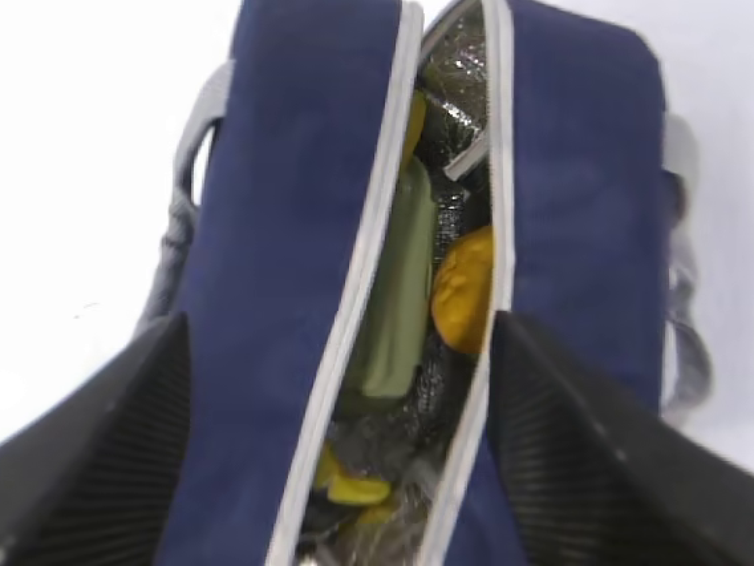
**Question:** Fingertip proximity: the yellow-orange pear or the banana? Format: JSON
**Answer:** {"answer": "banana"}

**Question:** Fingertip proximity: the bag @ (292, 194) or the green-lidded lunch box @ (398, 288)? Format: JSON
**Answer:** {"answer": "bag"}

